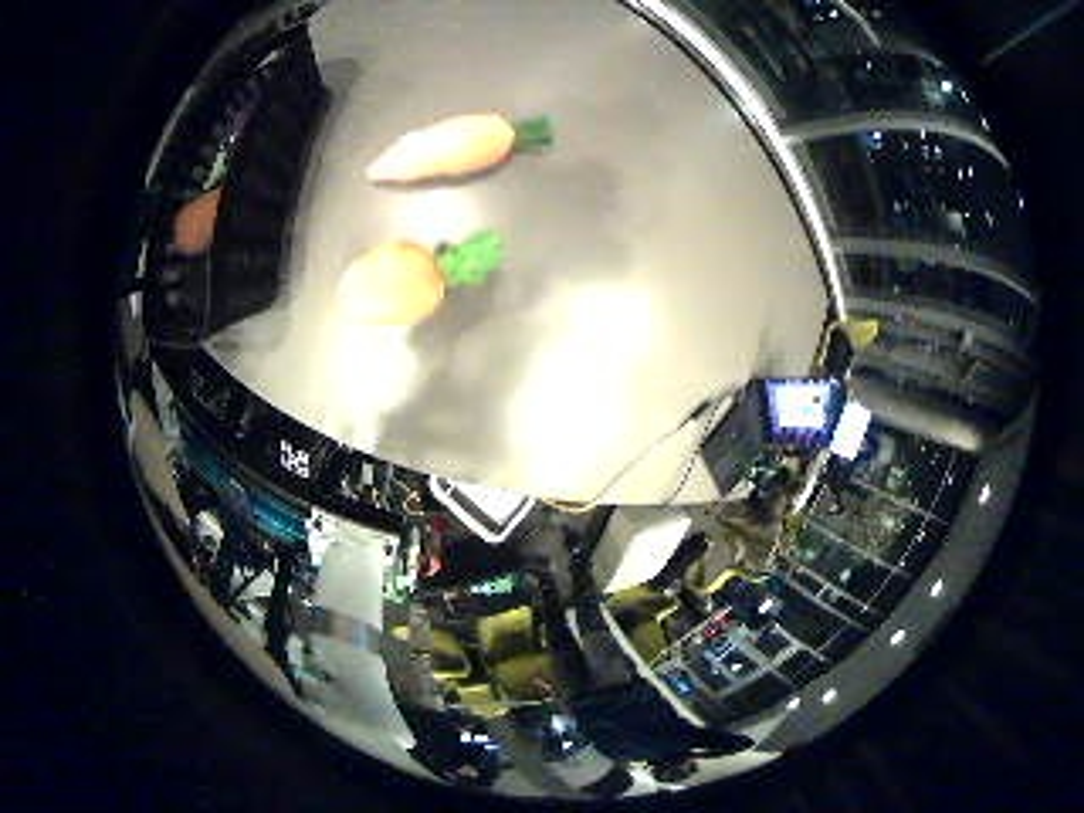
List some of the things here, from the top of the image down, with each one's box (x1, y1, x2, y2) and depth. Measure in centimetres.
- round orange vegetable: [366, 112, 552, 183], 20.6 cm
- round orange vegetable: [339, 241, 447, 325], 19.2 cm
- computer monitor: [701, 383, 769, 498], 60.2 cm
- computer monitor: [430, 478, 535, 542], 91.6 cm

